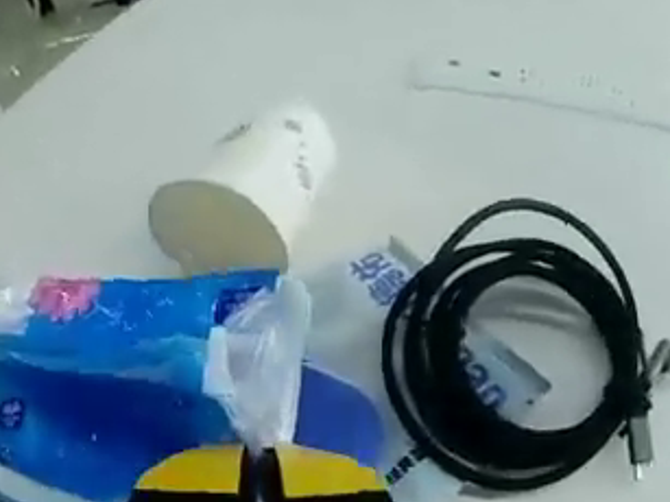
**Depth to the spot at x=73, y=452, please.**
12.0 cm

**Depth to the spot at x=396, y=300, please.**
18.2 cm

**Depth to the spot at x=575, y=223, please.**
18.9 cm

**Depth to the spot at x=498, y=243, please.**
19.1 cm

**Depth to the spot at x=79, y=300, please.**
13.6 cm

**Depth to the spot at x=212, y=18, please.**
46.4 cm

